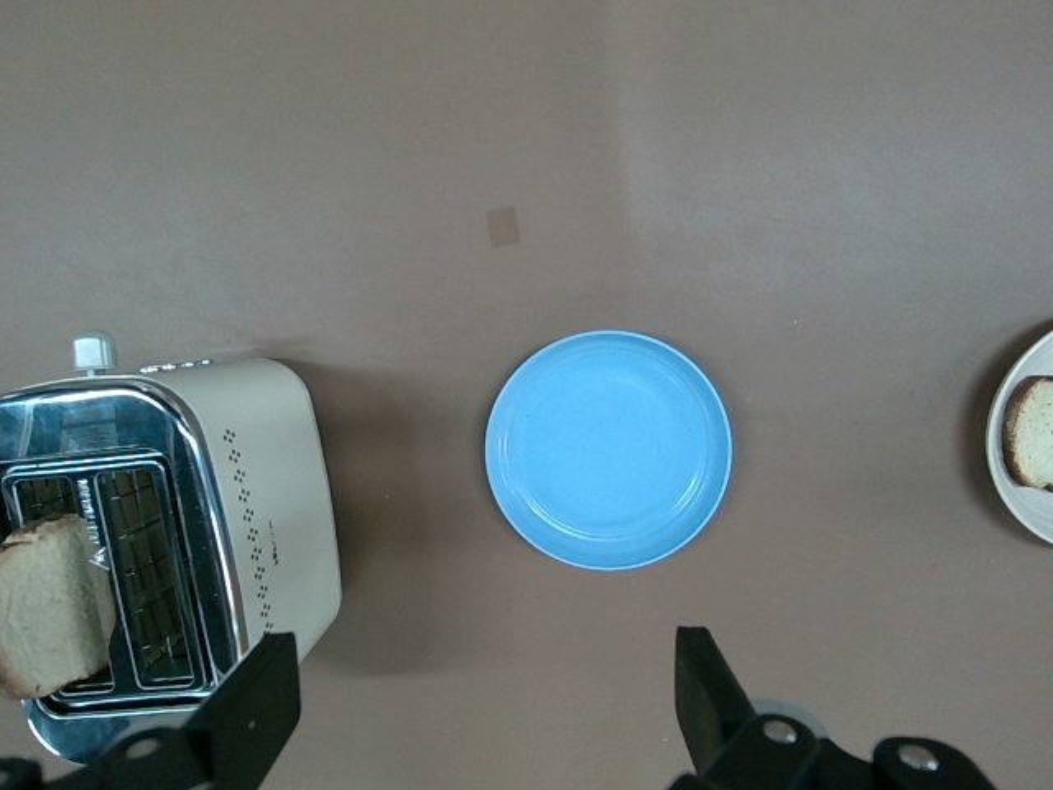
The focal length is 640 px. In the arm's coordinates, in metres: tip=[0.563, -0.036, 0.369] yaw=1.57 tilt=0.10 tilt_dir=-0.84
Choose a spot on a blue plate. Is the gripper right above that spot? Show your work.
Blue plate: at (609, 432)
Spot straight below the gripper: (553, 407)
Offset right in the image ≈ 0.047 m
Offset up in the image ≈ -0.021 m
Image right, in the arm's axes = (cos(yaw), sin(yaw)) = (cos(1.57), sin(1.57)) = (0.001, 1.000)
Image up, in the arm's axes = (-sin(yaw), cos(yaw)) = (-1.000, 0.001)
Move = offset right × image right + offset up × image up = 0.047 × (0.001, 1.000) + (-0.021) × (-1.000, 0.001) = (0.021, 0.047) m
New position = tip + move = (0.563, -0.036) + (0.021, 0.047) = (0.584, 0.011) m
Distance to move = √(0.021² + 0.047²) = 0.051 m
Lined up (within 0.02 m)? 0.051 ≥ 0.02, so no
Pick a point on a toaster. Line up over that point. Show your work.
Toaster: at (188, 464)
Spot straight below the gripper: (553, 407)
Offset right in the image ≈ -0.207 m
Offset up in the image ≈ -0.004 m
Image right, in the arm's axes = (cos(yaw), sin(yaw)) = (cos(1.57), sin(1.57)) = (0.001, 1.000)
Image up, in the arm's axes = (-sin(yaw), cos(yaw)) = (-1.000, 0.001)
Move = offset right × image right + offset up × image up = -0.207 × (0.001, 1.000) + (-0.004) × (-1.000, 0.001) = (0.004, -0.207) m
New position = tip + move = (0.563, -0.036) + (0.004, -0.207) = (0.567, -0.243) m
Distance to move = √(0.004² + (-0.207)²) = 0.207 m
Already lined up (within 0.02 m)? 0.207 ≥ 0.02, so no
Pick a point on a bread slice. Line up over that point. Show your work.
Bread slice: at (56, 599)
Spot straight below the gripper: (553, 407)
Offset right in the image ≈ -0.292 m
Offset up in the image ≈ -0.085 m
Image right, in the arm's axes = (cos(yaw), sin(yaw)) = (cos(1.57), sin(1.57)) = (0.001, 1.000)
Image up, in the arm's axes = (-sin(yaw), cos(yaw)) = (-1.000, 0.001)
Move = offset right × image right + offset up × image up = -0.292 × (0.001, 1.000) + (-0.085) × (-1.000, 0.001) = (0.085, -0.292) m
New position = tip + move = (0.563, -0.036) + (0.085, -0.292) = (0.648, -0.328) m
Distance to move = √(0.085² + (-0.292)²) = 0.304 m
Already lined up (within 0.02 m)? 0.304 ≥ 0.02, so no
